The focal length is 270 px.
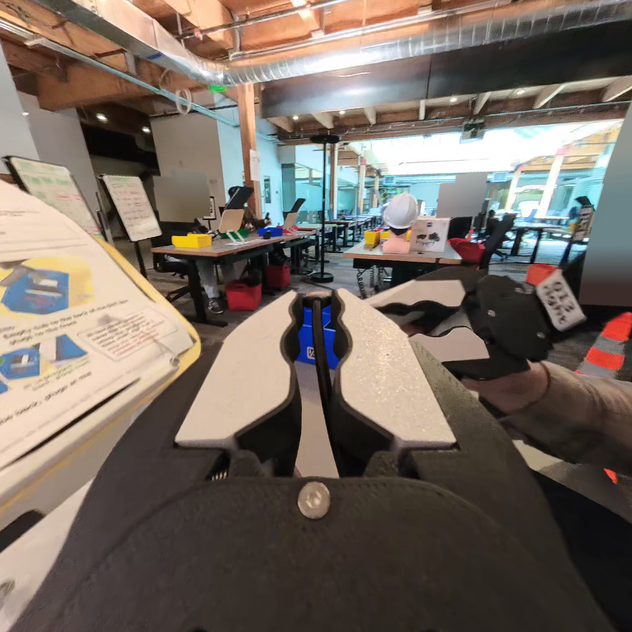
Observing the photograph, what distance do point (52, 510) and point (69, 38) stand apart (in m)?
5.817

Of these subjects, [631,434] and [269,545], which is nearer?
[269,545]

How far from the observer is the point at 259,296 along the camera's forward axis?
3.122 m

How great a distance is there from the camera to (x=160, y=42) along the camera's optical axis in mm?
2905

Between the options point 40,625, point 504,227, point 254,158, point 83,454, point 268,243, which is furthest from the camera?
point 254,158

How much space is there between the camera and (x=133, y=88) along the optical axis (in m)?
4.458

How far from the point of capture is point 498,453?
0.060m

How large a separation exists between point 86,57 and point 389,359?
18.497ft

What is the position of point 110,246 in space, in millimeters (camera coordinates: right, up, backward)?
(-280, 94, -362)

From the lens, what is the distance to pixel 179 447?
0.062 meters

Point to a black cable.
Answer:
(321, 342)

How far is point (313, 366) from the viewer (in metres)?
0.611

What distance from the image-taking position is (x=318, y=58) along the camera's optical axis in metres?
3.160

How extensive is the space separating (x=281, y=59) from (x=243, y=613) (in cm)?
457.1

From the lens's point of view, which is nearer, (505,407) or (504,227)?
(505,407)

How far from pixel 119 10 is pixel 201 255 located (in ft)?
8.133

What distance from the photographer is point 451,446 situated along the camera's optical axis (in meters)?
0.062

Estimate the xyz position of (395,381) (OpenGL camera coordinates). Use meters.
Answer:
(0.023, -0.019, -0.078)
